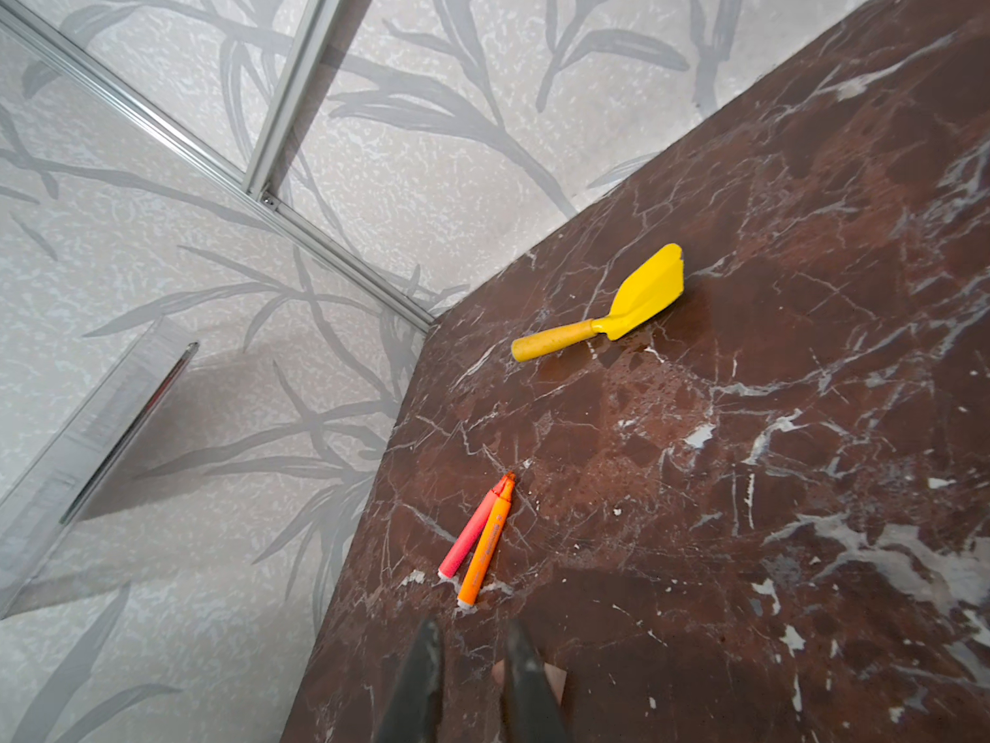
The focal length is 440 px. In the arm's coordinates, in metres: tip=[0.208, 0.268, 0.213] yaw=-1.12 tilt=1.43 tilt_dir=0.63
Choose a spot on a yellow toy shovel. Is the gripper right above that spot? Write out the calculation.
Yellow toy shovel: at (649, 290)
Spot straight below the gripper: (460, 639)
Error right in the image ≈ 0.032 m
Error up in the image ≈ 0.319 m
Image right, in the arm's axes = (cos(yaw), sin(yaw)) = (cos(-1.12), sin(-1.12)) = (0.436, -0.900)
Image up, in the arm's axes = (-sin(yaw), cos(yaw)) = (0.900, 0.436)
Move = error right · image right + error up · image up = 0.032 · (0.436, -0.900) + 0.319 · (0.900, 0.436) = (0.301, 0.110) m
New position = tip + move = (0.208, 0.268) + (0.301, 0.110) = (0.509, 0.378) m
Distance to move = √(0.301² + 0.110²) = 0.320 m
Lined up (within 0.02 m)? 0.320 ≥ 0.02, so no
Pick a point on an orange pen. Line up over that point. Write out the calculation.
Orange pen: at (502, 507)
Spot straight below the gripper: (460, 639)
Error right in the image ≈ -0.178 m (as if seen from straight overhead; perspective puts the point's pixel right of the landing spot)
Error up in the image ≈ 0.216 m
Image right, in the arm's axes = (cos(yaw), sin(yaw)) = (cos(-1.12), sin(-1.12)) = (0.436, -0.900)
Image up, in the arm's axes = (-sin(yaw), cos(yaw)) = (0.900, 0.436)
Move = error right · image right + error up · image up = -0.178 · (0.436, -0.900) + 0.216 · (0.900, 0.436) = (0.117, 0.254) m
New position = tip + move = (0.208, 0.268) + (0.117, 0.254) = (0.325, 0.522) m
Distance to move = √(0.117² + 0.254²) = 0.280 m
Lined up already (within 0.02 m)? 0.280 ≥ 0.02, so no
